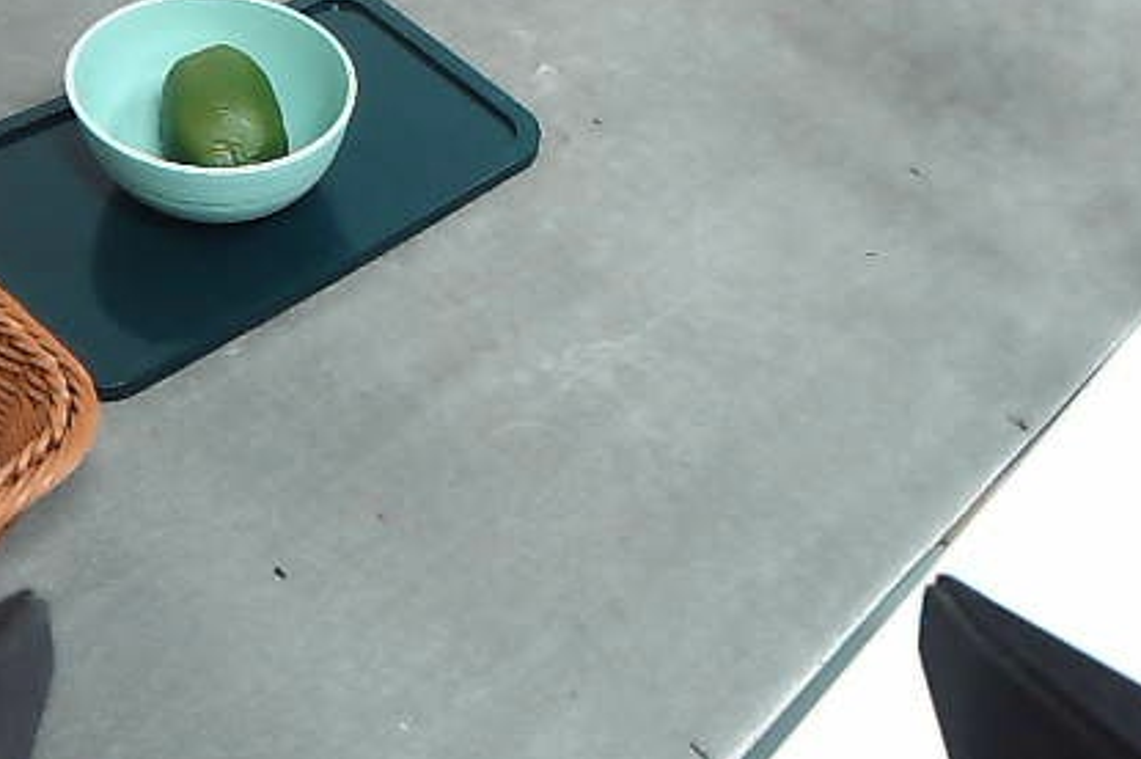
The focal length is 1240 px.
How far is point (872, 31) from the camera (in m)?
0.730
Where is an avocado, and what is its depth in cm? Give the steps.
Pixel: (215, 111)
Endpoints: (160, 105), (279, 105)
Apparent span = 279 - 160 = 119 px
Actual span: about 5.1 cm
Depth = focal length * actual span / apparent span = 1240 * 5.1 / 119 = 53.1 cm
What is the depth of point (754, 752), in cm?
43.2
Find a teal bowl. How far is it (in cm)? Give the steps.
Pixel: (119, 67)
Endpoints: (72, 107), (353, 107)
Apparent span = 353 - 72 = 281 px
Actual span: about 11.8 cm
Depth = focal length * actual span / apparent span = 1240 * 11.8 / 281 = 52.1 cm
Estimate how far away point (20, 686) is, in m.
0.115
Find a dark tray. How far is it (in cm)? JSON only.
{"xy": [144, 290], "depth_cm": 52.6}
